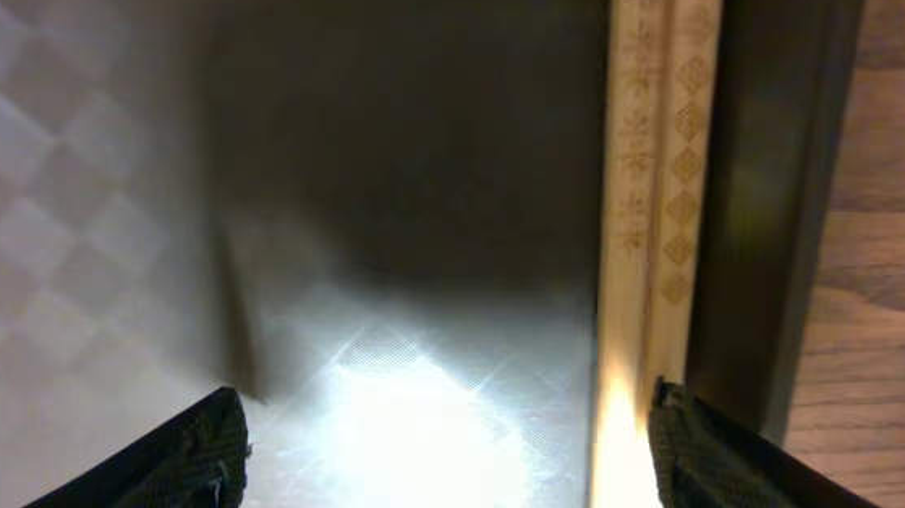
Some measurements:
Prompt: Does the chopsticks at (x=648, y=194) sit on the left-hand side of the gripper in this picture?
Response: No

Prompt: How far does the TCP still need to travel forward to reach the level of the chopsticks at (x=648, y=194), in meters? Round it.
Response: 0.01 meters

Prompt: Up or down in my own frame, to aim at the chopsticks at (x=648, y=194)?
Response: Up

